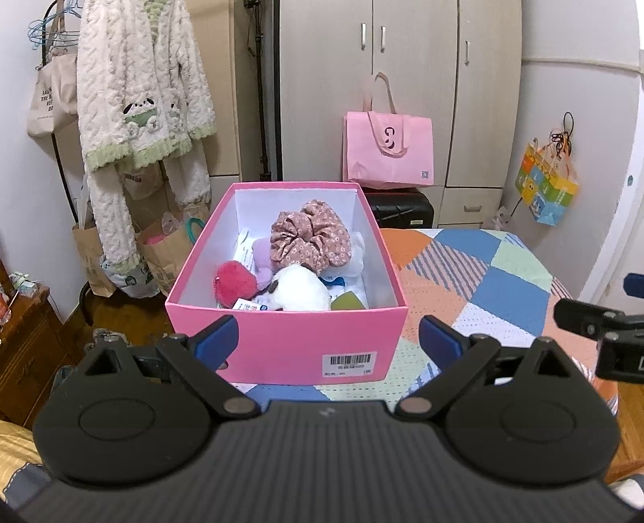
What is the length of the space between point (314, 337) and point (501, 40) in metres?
1.362

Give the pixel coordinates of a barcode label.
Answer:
(350, 360)

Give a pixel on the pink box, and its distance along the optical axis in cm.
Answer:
[282, 342], 24.3 cm

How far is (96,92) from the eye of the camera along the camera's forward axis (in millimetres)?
504

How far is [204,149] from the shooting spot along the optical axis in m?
1.147

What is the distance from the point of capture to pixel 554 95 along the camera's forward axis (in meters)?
0.809

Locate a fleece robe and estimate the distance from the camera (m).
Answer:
(137, 104), 0.639 m

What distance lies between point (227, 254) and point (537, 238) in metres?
1.201

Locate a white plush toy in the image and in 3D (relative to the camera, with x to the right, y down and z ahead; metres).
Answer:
(300,291), at (-0.026, 0.045, 0.312)

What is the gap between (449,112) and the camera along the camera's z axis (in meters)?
1.045

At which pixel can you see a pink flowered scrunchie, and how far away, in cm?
[310,237], 37.5 cm

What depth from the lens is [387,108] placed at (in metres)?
1.022

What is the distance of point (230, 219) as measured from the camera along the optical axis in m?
0.444

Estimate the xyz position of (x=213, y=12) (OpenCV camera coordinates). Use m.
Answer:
(-0.435, -0.914, 0.830)

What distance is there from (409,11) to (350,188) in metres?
0.894

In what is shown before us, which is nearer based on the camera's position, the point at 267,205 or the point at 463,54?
the point at 267,205

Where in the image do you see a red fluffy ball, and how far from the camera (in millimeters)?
[236,281], 369 millimeters

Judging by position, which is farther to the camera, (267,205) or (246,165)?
(246,165)

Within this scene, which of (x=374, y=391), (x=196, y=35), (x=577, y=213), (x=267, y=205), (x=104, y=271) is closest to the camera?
(x=374, y=391)

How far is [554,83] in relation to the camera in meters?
0.794

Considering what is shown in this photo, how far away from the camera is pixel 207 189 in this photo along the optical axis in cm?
118.5

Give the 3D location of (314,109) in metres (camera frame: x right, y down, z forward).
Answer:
(-0.040, -0.502, 1.002)

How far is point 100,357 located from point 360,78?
1114 mm
